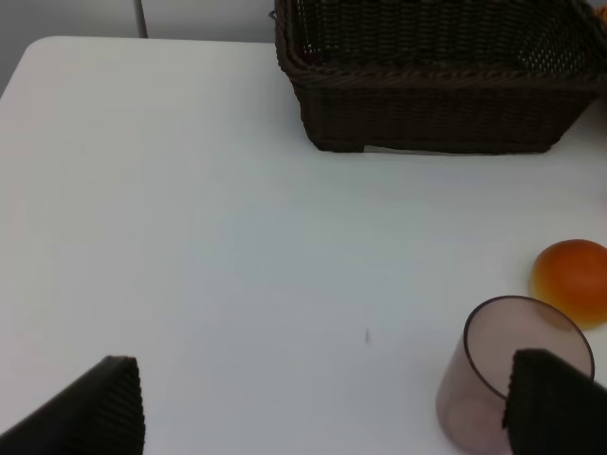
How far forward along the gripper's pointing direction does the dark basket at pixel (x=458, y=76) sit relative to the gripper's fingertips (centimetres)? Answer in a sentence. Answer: Projected onto the approach axis, the distance from the fingertips to the dark basket at pixel (x=458, y=76) comes to 37.9 centimetres.
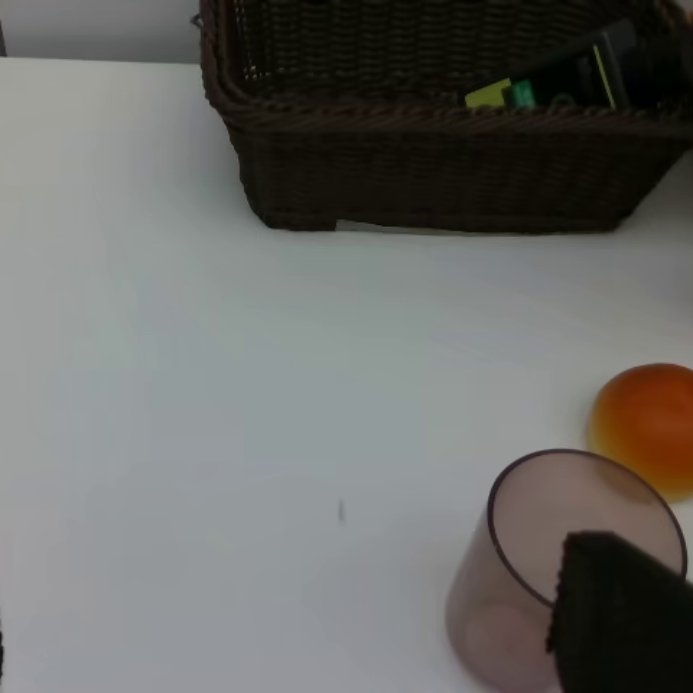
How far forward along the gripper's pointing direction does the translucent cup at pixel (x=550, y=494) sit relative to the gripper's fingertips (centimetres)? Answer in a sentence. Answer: Projected onto the approach axis, the distance from the fingertips to the translucent cup at pixel (x=550, y=494) comes to 18.6 centimetres.
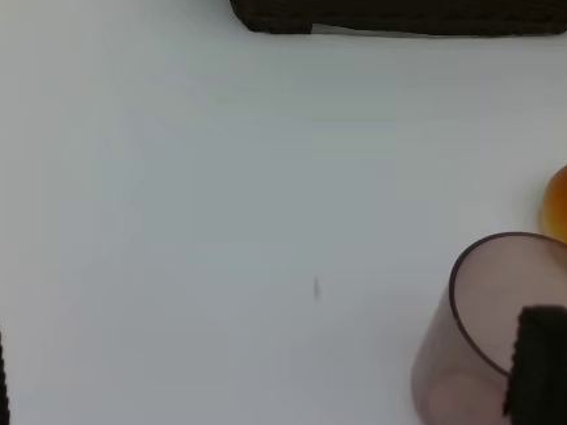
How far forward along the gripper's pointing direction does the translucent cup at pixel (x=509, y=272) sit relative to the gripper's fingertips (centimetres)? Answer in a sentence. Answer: Projected onto the approach axis, the distance from the fingertips to the translucent cup at pixel (x=509, y=272) comes to 18.6 centimetres.
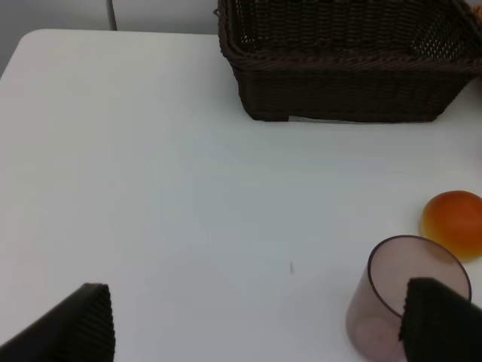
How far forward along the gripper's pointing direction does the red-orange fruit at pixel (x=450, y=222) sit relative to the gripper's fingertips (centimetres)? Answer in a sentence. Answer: Projected onto the approach axis, the distance from the fingertips to the red-orange fruit at pixel (x=450, y=222) comes to 25.7 centimetres.
